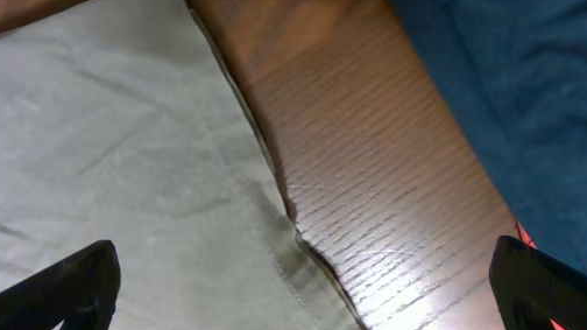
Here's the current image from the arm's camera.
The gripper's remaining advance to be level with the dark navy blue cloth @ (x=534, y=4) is 98 millimetres.
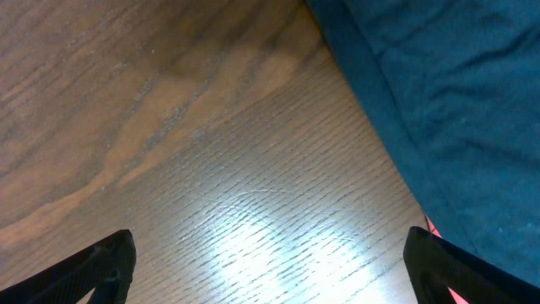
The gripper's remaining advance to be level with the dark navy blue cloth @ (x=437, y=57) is 97 millimetres.
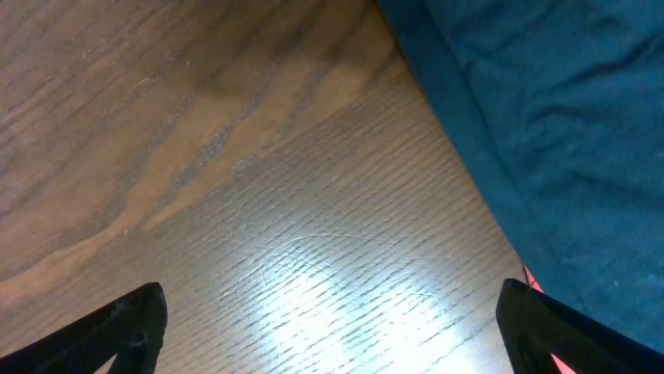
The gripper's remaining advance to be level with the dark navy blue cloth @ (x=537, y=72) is 97 millimetres.
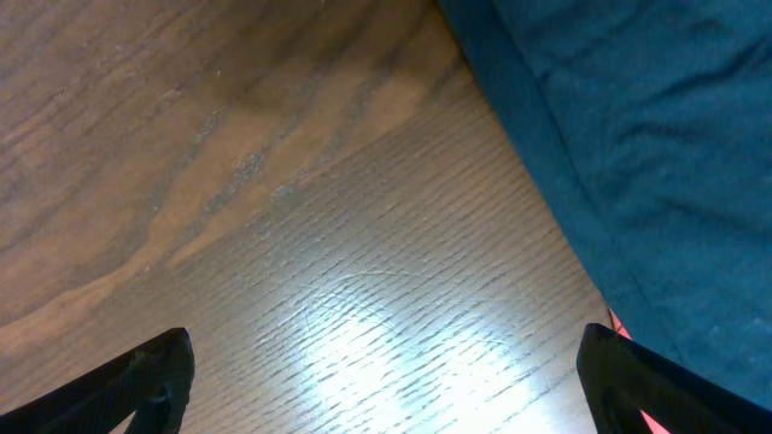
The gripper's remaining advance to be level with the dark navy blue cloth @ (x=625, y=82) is 97 millimetres.
